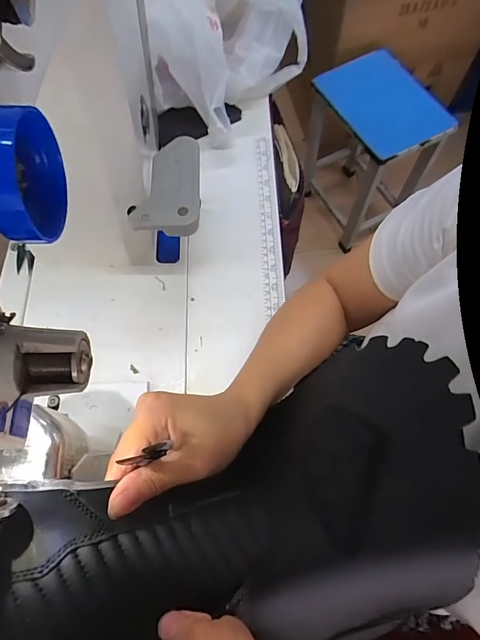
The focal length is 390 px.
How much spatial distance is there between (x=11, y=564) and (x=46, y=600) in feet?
0.081

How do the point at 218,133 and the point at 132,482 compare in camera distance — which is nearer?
the point at 132,482

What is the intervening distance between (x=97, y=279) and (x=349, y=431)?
33.9 centimetres

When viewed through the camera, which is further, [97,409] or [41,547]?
[97,409]

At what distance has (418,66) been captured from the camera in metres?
1.147

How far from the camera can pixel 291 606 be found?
0.667 ft

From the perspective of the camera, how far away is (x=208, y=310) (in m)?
0.453

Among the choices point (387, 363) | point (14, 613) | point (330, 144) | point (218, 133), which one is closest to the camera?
point (14, 613)

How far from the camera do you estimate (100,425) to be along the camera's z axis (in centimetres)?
38.3

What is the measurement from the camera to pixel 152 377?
0.421m

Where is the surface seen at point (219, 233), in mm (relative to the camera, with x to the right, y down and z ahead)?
(-26, -111, 498)

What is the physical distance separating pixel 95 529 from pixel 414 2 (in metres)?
1.310

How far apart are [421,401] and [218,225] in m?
0.363

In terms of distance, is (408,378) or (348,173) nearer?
(408,378)

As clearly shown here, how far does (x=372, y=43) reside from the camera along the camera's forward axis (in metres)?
1.049

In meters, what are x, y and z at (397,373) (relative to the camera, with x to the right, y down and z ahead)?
(0.094, 0.032, 0.230)

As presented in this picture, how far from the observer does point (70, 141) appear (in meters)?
0.300

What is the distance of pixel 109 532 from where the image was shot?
0.704ft

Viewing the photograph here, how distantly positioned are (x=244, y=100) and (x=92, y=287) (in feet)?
1.144

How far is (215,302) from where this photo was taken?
0.458 metres

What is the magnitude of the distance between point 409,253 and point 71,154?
282 millimetres

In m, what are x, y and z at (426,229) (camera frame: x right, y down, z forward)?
(0.142, -0.069, 0.293)

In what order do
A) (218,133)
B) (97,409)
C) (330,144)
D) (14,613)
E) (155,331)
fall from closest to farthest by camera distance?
(14,613)
(97,409)
(155,331)
(218,133)
(330,144)
